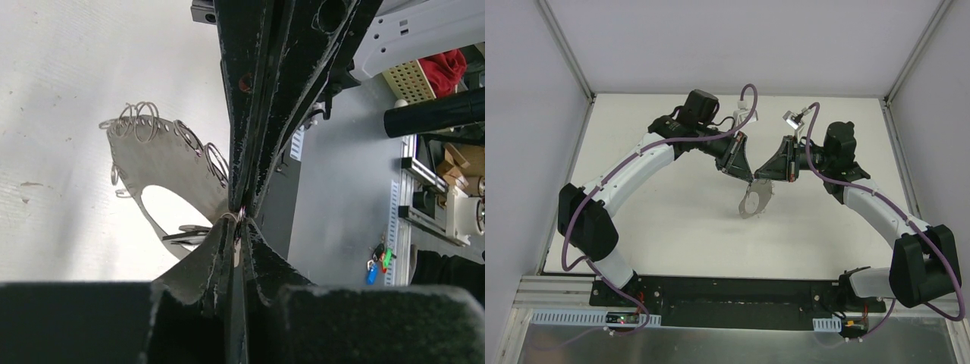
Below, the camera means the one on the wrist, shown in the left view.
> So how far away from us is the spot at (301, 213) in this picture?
Approximately 55.4 centimeters
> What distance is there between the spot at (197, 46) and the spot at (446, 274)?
Approximately 94.2 centimeters
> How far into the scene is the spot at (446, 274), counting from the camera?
Approximately 94.8 centimeters
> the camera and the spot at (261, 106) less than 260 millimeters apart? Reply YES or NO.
YES
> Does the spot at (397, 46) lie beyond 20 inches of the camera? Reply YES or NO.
NO
